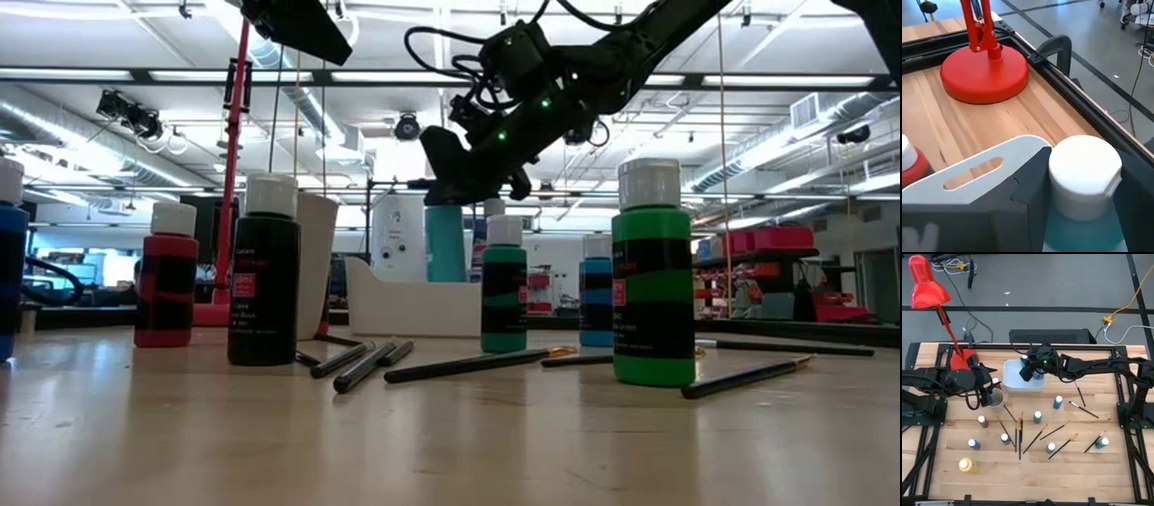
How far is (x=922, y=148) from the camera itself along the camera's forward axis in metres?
0.322

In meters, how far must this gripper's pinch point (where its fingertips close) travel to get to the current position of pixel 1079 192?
0.034

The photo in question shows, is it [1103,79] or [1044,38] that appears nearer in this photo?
[1103,79]

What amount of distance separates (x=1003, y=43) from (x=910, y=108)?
0.717 feet

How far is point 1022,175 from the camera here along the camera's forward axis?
0.077 meters

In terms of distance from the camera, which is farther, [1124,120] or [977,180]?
[1124,120]

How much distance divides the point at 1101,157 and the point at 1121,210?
2.2 cm

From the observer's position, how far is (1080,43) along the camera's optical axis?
2.194 metres

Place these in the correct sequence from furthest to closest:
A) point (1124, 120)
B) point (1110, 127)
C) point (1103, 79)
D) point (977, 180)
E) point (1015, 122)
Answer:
point (1103, 79) → point (1124, 120) → point (1015, 122) → point (1110, 127) → point (977, 180)

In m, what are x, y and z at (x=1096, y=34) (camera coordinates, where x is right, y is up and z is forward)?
(0.726, 0.980, 2.329)

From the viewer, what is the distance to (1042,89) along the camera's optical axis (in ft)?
1.304

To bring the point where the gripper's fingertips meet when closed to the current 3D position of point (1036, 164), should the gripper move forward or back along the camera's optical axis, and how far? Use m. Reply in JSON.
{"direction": "back", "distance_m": 0.020}

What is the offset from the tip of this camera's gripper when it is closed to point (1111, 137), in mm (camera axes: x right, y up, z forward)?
(91, 3, 201)

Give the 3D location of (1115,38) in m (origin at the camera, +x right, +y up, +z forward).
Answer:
(0.909, 0.911, 2.256)

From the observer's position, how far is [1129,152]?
0.286 m

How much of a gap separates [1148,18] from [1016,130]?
245.2 centimetres

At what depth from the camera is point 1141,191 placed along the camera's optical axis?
66 mm

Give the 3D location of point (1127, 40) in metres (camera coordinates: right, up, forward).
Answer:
(1.030, 0.888, 2.231)

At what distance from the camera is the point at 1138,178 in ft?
0.226

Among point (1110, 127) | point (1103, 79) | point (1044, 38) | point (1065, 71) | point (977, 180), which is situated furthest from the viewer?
point (1044, 38)

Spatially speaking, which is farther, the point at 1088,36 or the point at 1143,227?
the point at 1088,36

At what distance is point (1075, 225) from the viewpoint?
0.085m

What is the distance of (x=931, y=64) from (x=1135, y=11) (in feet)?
8.191

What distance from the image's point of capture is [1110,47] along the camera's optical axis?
2.148 m

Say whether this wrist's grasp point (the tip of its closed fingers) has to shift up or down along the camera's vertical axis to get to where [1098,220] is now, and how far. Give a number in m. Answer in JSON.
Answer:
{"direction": "down", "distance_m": 0.017}

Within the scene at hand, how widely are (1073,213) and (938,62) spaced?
43.2cm

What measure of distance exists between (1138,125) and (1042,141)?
142.8 centimetres
